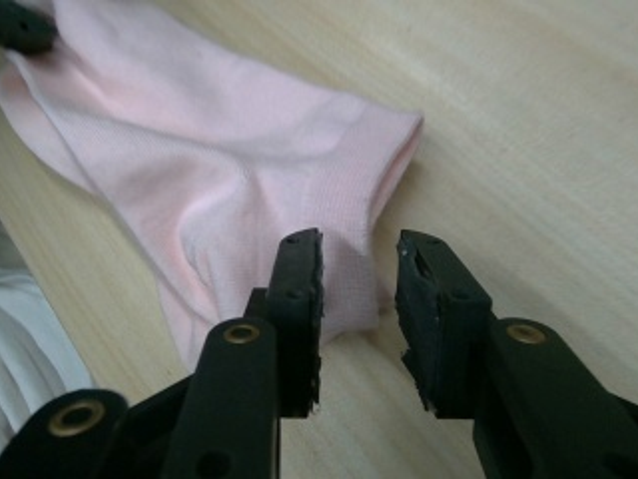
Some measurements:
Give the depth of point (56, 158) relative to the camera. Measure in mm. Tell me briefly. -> 161 millimeters.
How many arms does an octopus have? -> An octopus has eight arms.
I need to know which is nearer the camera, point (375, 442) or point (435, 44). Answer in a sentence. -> The closer one is point (375, 442).
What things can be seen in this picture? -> There is a pink piece of fabric on a light wood-look surface, a black two-jawed gripper, some white material at the left edge, and a dark object in the top left corner.
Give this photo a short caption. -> Robot gripper near pink fabric
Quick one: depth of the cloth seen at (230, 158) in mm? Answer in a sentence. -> I'd say 136 millimeters.
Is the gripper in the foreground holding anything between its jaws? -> No, its jaws are open with nothing gripped between them, though the left one is right by or over the edge of the pink fabric.
